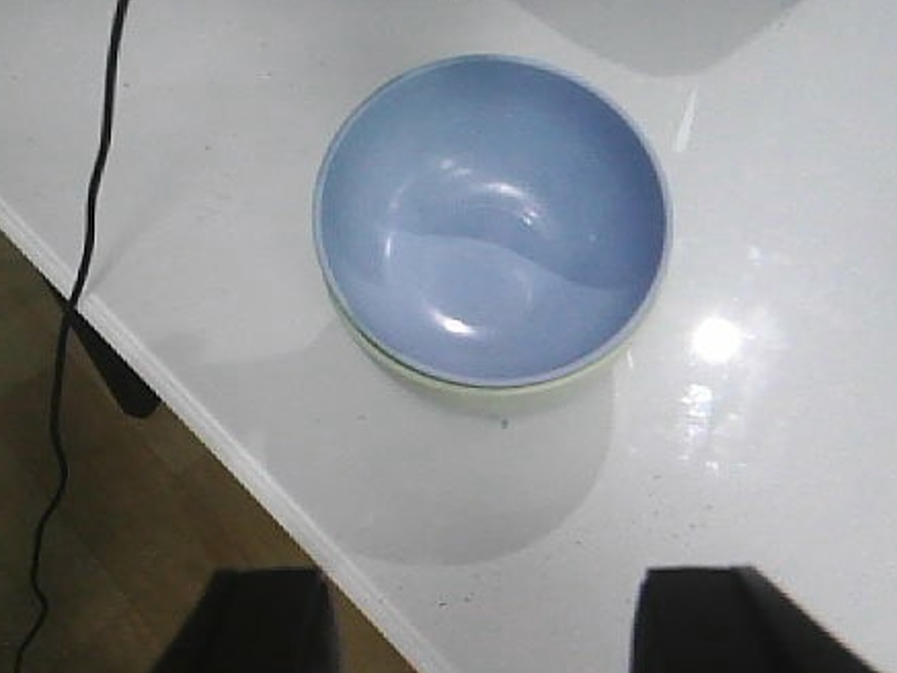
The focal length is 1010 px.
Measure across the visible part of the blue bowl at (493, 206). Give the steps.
Real span ≈ 13.3 cm
Opposite edges: (315, 221), (668, 221)
Span in the image = 668 - 315 = 353 px
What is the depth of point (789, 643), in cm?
9.0
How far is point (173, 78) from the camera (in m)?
0.52
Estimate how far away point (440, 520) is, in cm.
39.7
